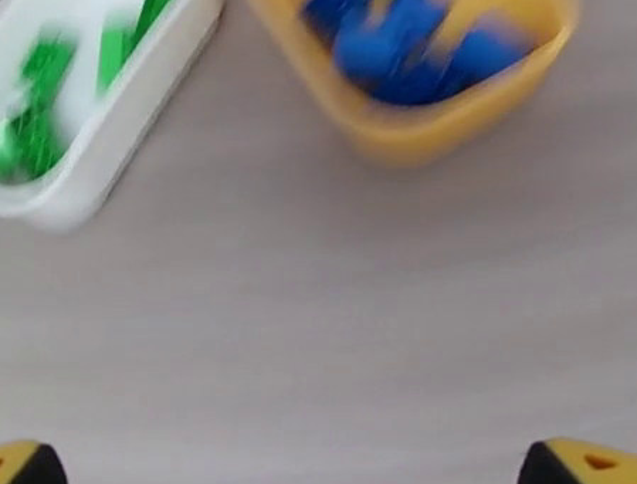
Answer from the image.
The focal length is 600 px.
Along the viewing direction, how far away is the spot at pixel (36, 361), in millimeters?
364 mm.
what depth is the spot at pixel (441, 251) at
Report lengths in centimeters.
34.1 cm.
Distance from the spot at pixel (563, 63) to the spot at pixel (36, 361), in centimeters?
40.8 cm.
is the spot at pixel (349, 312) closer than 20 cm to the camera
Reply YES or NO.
NO.
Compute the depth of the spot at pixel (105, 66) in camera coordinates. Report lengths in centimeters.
39.3 cm.
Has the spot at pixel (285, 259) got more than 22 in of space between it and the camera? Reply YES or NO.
NO.
